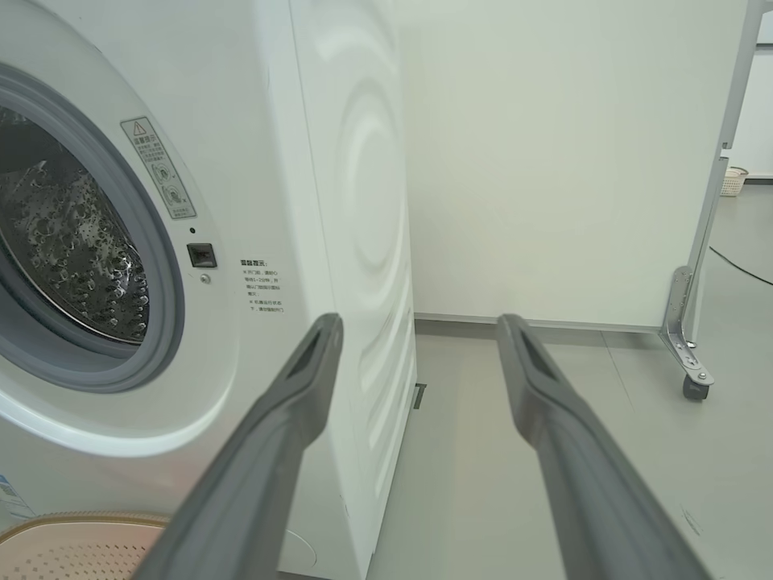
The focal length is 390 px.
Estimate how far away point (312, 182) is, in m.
0.32
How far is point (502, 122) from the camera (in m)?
0.79
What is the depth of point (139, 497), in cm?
49.4
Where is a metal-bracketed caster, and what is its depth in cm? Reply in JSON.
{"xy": [699, 379], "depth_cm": 78.0}
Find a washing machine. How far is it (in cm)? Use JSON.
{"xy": [148, 200], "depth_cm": 32.1}
